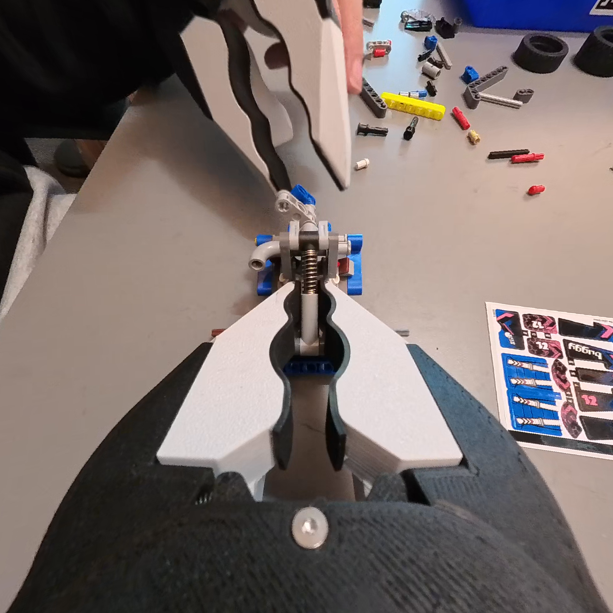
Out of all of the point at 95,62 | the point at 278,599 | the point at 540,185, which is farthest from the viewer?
the point at 95,62

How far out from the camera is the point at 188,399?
0.076m

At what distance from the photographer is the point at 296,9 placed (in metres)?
0.132

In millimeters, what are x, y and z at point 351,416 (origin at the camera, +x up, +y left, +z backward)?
(-26, -10, -72)

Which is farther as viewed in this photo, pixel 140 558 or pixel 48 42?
pixel 48 42

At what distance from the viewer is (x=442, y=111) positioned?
0.255m

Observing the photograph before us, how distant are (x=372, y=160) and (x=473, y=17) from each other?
9.67 inches

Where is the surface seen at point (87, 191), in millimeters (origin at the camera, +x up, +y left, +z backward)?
(80, 152, -219)

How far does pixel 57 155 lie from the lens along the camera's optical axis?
1151 mm

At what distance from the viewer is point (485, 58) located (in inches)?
12.11

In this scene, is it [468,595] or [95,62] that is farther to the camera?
[95,62]

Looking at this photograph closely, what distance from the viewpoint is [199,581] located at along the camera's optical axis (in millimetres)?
43

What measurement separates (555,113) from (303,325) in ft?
1.025

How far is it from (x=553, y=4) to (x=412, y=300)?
372mm

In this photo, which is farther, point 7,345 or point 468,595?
point 7,345

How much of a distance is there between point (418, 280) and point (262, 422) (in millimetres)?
151

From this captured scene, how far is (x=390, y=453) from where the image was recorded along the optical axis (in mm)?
64

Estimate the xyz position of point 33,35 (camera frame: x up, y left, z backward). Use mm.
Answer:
(194, 195, -228)

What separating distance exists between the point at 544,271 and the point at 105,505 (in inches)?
9.50

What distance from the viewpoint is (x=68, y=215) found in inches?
8.23

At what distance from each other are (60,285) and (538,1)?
49.1 centimetres

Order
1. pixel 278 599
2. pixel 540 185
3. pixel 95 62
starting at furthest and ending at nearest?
pixel 95 62
pixel 540 185
pixel 278 599

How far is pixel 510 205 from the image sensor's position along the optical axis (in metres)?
0.221
